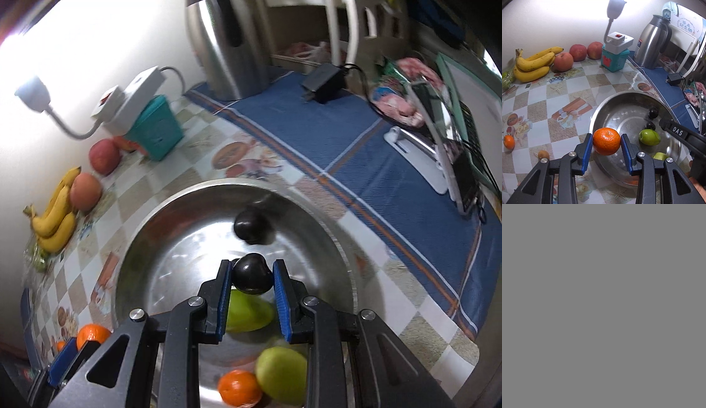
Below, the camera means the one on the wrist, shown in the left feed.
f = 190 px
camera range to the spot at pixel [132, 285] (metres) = 0.167
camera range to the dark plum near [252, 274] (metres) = 0.112
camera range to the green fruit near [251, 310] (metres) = 0.122
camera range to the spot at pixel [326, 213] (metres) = 0.177
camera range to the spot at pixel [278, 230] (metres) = 0.177
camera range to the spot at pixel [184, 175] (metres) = 0.250
